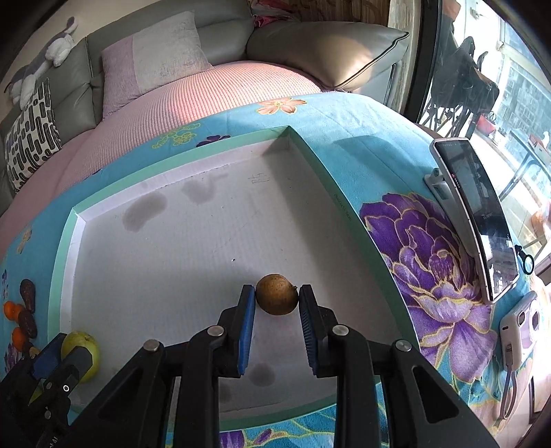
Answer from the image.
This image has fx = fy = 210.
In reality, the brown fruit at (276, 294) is 27mm wide.
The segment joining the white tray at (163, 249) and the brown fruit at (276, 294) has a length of 113mm.
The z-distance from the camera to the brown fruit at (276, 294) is 118mm.
